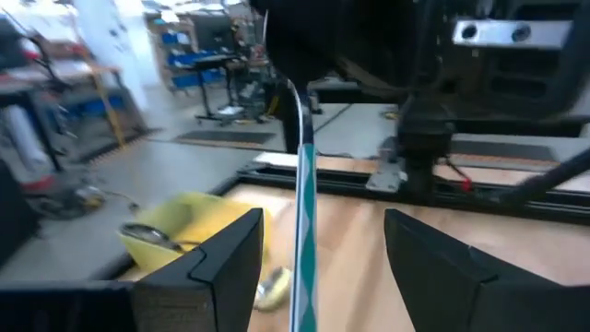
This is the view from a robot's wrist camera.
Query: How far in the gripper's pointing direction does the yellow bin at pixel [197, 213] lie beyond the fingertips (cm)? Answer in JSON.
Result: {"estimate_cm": 34.6}
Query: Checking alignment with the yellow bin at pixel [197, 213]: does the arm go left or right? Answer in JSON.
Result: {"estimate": "left"}
